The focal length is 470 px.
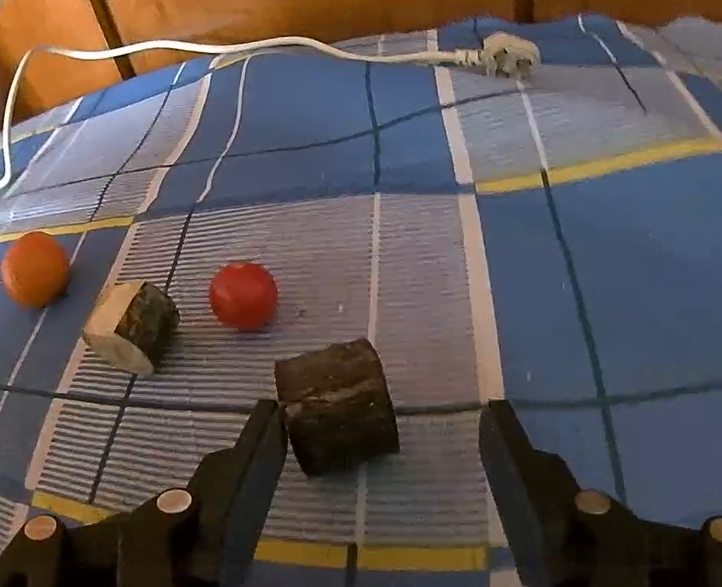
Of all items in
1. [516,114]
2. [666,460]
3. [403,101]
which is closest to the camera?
[666,460]

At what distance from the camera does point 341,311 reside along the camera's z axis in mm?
171

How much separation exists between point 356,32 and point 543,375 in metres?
0.339

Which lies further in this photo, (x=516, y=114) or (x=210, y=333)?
(x=516, y=114)

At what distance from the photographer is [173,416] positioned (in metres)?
0.153

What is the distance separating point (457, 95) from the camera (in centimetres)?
21.3

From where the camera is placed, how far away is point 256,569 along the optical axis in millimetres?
115

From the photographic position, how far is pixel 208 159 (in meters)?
0.255

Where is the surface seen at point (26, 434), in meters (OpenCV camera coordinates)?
(-0.140, 0.059, 0.155)

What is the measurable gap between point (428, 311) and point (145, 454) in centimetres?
11.2

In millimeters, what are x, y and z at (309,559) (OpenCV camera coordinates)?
(-15, 73, 115)

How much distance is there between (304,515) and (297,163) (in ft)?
0.567

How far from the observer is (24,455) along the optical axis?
148mm

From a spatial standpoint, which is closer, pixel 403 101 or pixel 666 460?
pixel 666 460

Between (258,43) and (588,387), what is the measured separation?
1.073ft

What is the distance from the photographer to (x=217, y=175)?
0.243m

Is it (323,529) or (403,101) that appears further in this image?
(403,101)

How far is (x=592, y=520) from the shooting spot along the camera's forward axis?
0.061 m

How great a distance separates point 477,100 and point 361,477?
0.572 feet

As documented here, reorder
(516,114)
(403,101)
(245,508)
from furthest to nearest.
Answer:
(403,101) → (516,114) → (245,508)

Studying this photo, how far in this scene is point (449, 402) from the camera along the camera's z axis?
140 mm

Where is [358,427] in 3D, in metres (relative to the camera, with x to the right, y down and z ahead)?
(-0.001, 0.033, 0.112)

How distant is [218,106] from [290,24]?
0.129 metres
